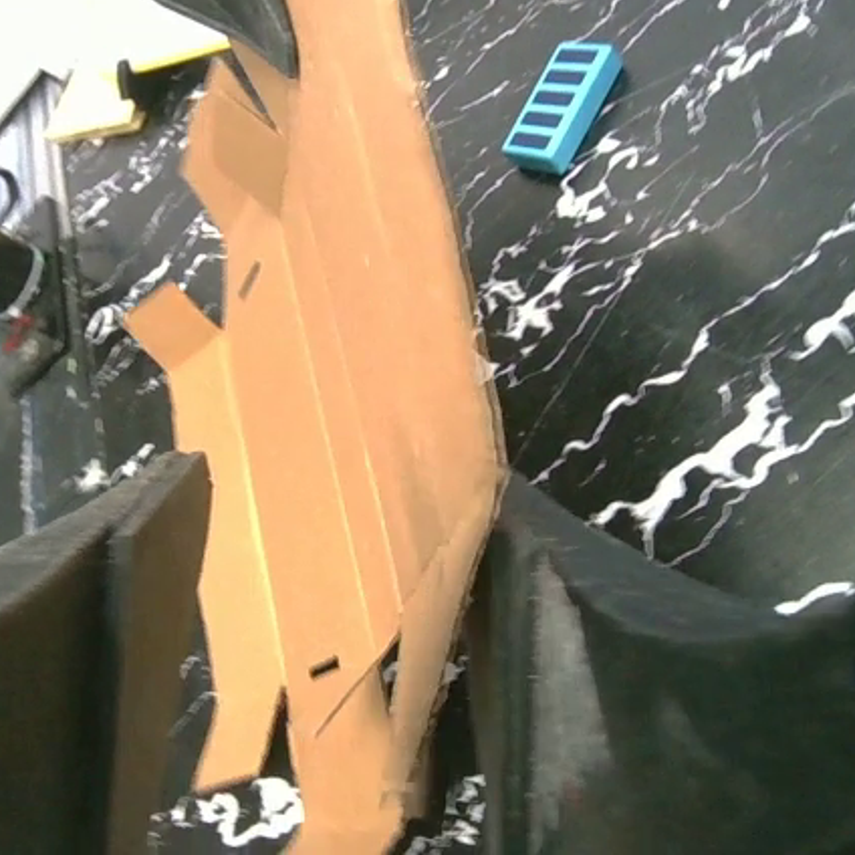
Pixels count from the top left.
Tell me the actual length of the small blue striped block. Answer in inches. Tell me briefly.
Measured along its longest side, the small blue striped block is about 2.4 in.
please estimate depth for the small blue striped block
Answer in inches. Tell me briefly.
The small blue striped block appears at a camera distance of 13.6 in.
